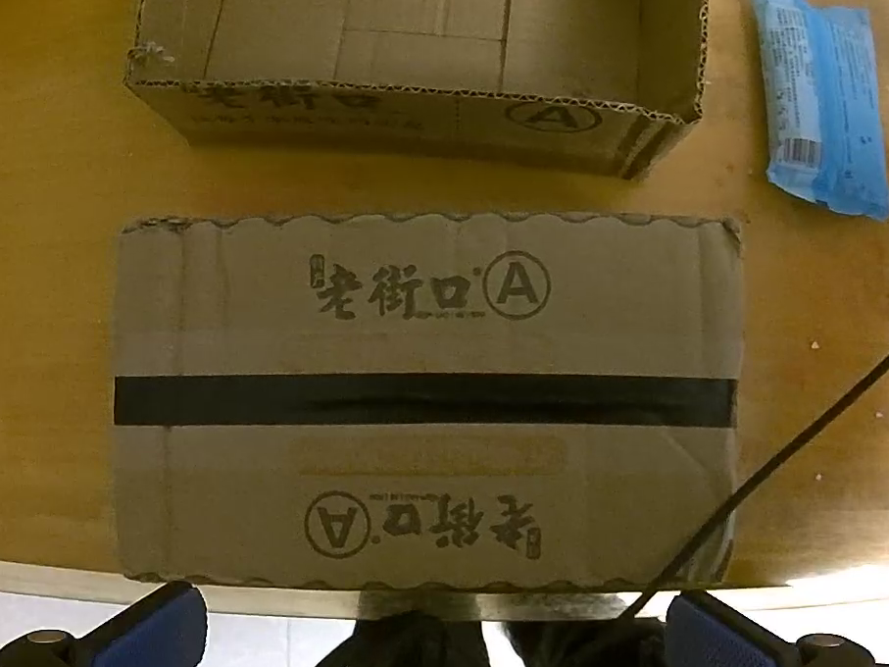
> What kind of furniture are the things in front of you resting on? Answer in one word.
Table
> Determine the physical width of the thing at (428, 390). Answer in mm. Digits only.
125
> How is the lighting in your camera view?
Fairly dim, with a bright glare at lower right.
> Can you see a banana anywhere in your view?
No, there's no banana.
> When you look at this picture and think about how far things are from the camera, which would you say is nearer, the open cardboard box at (420, 126) or the thing at (428, 390)?
thing at (428, 390)
